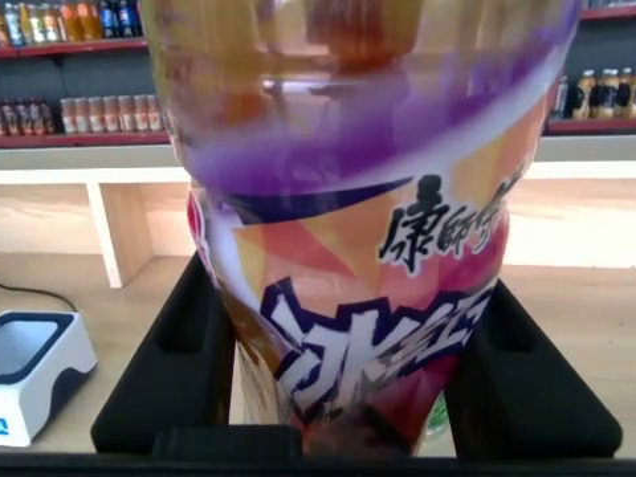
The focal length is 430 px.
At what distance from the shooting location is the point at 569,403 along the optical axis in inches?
2.80

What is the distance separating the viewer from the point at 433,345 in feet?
0.264

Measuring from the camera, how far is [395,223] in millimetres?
65

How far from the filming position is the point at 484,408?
0.078 m

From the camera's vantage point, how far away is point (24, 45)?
1823mm

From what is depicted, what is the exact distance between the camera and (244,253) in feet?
0.233

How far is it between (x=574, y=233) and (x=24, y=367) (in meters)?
0.575

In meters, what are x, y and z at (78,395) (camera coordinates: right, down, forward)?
(-0.213, 0.140, 0.371)

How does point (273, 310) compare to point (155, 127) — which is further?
point (155, 127)

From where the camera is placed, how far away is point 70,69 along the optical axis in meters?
2.032

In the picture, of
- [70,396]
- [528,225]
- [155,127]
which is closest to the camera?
[70,396]

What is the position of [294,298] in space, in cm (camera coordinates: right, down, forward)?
(-0.4, 1.0, 7.2)

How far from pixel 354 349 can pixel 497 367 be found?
1.02 inches

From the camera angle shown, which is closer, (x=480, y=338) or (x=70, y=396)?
(x=480, y=338)

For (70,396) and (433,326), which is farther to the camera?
(70,396)

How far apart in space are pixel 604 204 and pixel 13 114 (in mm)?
2301

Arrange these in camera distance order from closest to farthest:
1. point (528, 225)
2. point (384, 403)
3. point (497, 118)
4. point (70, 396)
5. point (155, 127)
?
point (497, 118)
point (384, 403)
point (70, 396)
point (528, 225)
point (155, 127)

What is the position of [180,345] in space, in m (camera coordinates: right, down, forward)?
(-0.027, 0.021, 0.084)

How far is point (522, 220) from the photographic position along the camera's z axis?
0.525 m

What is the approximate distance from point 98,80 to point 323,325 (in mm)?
2375

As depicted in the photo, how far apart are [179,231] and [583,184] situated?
1.646 feet

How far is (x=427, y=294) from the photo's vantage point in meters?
0.073
